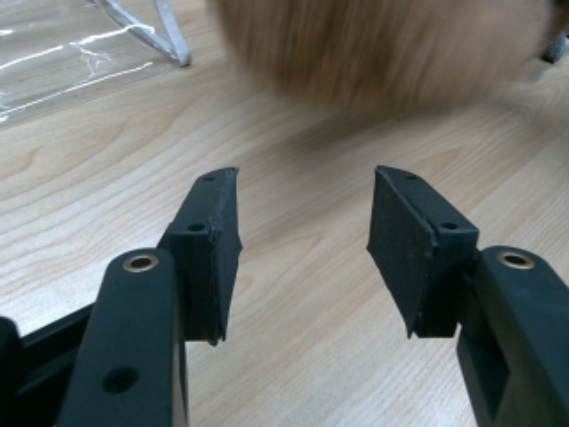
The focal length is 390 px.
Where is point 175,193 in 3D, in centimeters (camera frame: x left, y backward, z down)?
(6.0, -21.2, -1.1)

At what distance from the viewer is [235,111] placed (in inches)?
10.46

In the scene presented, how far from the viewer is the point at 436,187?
25.6cm

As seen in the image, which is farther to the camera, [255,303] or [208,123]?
[208,123]

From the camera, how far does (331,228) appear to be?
8.57 inches

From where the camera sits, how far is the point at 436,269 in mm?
81

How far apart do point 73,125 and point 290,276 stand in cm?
15.9

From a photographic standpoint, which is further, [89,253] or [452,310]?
[89,253]

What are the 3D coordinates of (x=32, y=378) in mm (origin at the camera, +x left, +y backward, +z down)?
(41, -62, 27)

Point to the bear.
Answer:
(386, 45)

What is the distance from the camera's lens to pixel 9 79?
24.4 centimetres

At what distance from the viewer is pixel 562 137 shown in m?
0.326

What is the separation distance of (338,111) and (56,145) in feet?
0.617

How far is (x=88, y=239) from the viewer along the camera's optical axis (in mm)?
185

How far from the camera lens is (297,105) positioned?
0.283 m

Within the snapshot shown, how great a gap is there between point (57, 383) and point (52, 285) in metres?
0.123

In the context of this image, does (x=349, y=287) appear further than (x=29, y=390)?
Yes

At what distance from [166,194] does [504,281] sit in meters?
0.178
